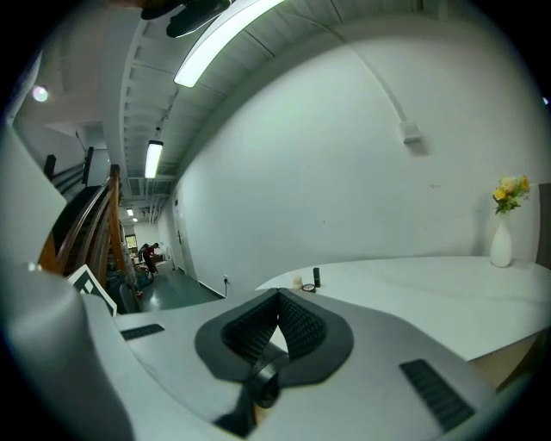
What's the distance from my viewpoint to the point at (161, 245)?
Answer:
394.6 cm, roughly.
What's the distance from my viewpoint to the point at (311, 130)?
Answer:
66.3 cm, roughly.
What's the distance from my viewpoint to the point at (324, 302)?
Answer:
8.0 cm, roughly.
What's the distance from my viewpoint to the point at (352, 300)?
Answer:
31.3 cm, roughly.
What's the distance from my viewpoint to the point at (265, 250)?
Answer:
97.3 cm, roughly.
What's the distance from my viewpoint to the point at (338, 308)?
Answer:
7.1 cm, roughly.
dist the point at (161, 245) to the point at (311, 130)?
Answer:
Estimated: 579.3 cm.
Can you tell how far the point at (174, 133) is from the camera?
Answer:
Around 151.3 cm.
